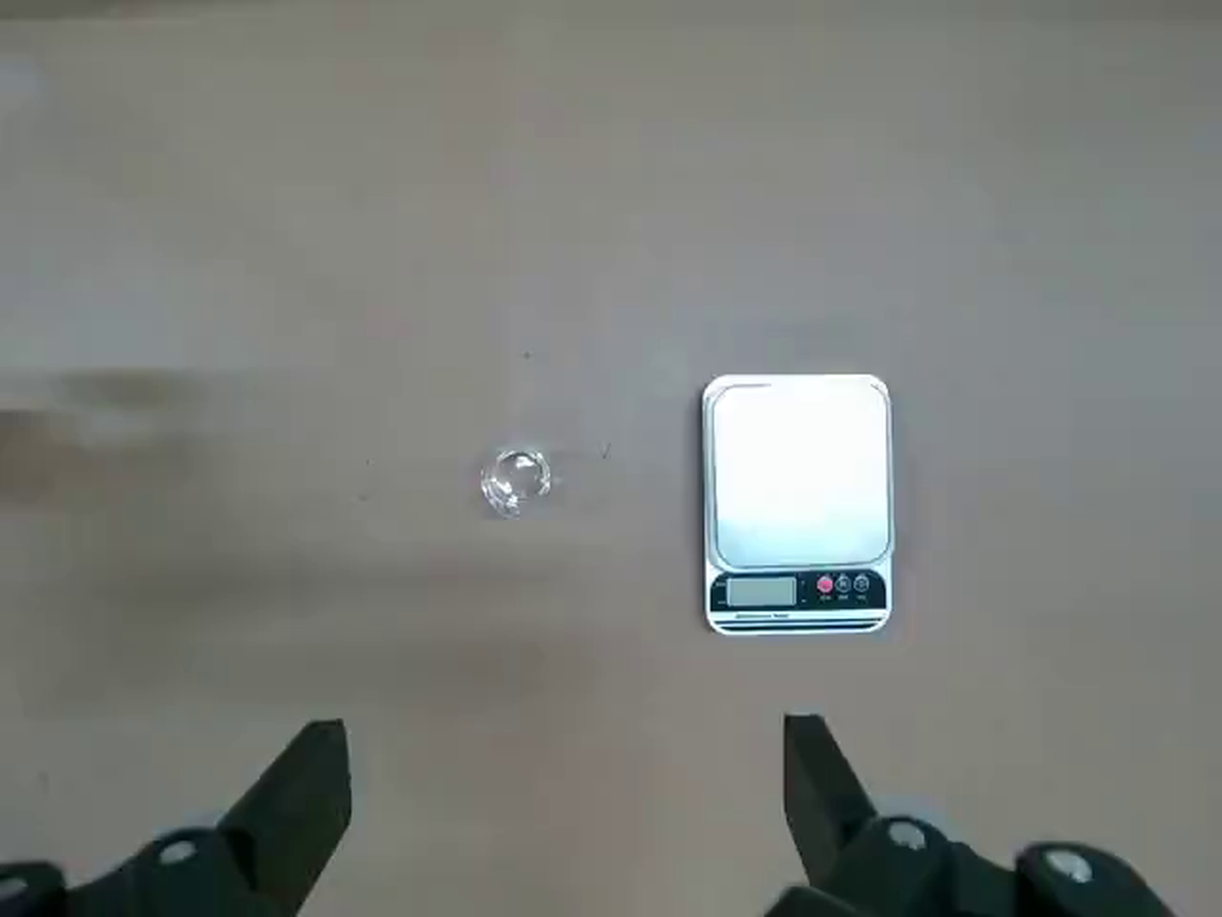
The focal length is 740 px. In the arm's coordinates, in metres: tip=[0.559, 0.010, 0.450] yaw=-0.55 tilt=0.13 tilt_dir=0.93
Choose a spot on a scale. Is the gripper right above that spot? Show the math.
Scale: pixel (799, 539)
Going straight down, the gripper lands at: (599, 535)
Offset right in the picture ≈ 0.153 m
Offset up in the picture ≈ -0.003 m
Picture right, in the arm's axes = (cos(yaw), sin(yaw)) = (cos(-0.55), sin(-0.55)) = (0.853, -0.523)
Picture up, in the arm's axes = (-sin(yaw), cos(yaw)) = (0.523, 0.853)
Move = offset right × picture right + offset up × picture up = 0.153 × (0.853, -0.523) + (-0.003) × (0.523, 0.853) = (0.129, -0.083) m
New position = tip + move = (0.559, 0.010) + (0.129, -0.083) = (0.688, -0.073) m
Distance to move = √(0.129² + (-0.083)²) = 0.153 m
Lined up (within 0.02 m)? 0.153 ≥ 0.02, so no
